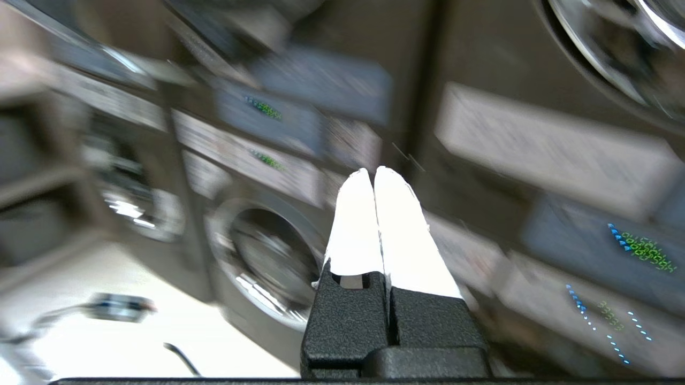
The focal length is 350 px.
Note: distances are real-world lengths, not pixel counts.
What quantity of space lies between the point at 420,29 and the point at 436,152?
0.194m

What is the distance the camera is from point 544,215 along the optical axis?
537 mm

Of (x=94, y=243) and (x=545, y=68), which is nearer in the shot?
(x=545, y=68)

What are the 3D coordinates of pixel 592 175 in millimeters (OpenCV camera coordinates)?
(339, -22, 472)

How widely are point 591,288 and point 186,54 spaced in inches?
35.95

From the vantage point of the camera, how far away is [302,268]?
102.4 centimetres

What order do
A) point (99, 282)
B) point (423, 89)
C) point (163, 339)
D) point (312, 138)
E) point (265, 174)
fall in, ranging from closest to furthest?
point (423, 89) → point (312, 138) → point (265, 174) → point (163, 339) → point (99, 282)

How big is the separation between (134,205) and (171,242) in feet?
0.668

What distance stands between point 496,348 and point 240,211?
2.443 feet

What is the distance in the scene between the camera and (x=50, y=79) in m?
1.162

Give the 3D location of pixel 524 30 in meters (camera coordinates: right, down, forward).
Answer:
(0.227, -0.202, 0.436)

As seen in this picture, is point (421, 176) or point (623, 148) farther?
point (421, 176)

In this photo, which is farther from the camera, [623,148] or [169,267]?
[169,267]

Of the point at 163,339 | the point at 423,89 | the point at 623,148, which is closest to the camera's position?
the point at 623,148

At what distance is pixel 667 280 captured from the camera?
489 millimetres

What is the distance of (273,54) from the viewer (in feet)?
2.209

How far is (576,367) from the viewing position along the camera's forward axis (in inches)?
26.16

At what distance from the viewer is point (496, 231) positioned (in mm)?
599

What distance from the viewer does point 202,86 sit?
0.815 meters

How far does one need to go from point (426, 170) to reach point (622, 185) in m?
0.279

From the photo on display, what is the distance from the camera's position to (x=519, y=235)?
0.578 m

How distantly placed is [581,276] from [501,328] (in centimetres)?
21.7

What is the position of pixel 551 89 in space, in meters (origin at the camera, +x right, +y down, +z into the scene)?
(0.270, -0.133, 0.449)
